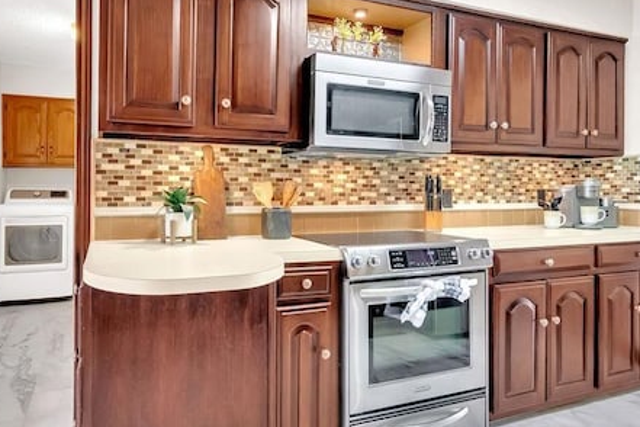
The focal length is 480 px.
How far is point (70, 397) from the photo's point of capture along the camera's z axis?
258 cm

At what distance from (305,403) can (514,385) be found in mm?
1127

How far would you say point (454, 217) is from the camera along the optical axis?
3047 mm

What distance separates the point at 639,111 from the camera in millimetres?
3267

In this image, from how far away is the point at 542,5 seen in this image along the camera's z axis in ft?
9.48

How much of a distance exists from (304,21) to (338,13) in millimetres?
381

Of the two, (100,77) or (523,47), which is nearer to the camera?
(100,77)

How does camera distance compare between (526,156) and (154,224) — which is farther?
(526,156)

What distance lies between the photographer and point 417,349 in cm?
216

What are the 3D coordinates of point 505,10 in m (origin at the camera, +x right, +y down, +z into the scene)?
(1.03, -1.13, 2.75)

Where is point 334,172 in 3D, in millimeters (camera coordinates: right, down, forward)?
(74, -230, 2664)

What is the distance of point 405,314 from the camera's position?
2095mm

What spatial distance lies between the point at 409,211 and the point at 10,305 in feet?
13.1

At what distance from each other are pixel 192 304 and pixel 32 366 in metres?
2.17

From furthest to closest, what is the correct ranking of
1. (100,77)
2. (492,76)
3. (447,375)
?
(492,76), (447,375), (100,77)

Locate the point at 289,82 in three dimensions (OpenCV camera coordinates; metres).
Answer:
(-0.15, -0.61, 2.23)

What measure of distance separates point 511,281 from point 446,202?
640 millimetres

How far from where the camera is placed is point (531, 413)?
103 inches

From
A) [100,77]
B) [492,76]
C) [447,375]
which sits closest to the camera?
[100,77]

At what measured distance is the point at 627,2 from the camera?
129 inches

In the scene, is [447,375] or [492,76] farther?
[492,76]

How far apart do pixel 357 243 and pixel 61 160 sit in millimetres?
4169

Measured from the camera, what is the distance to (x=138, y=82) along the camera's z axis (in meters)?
1.94
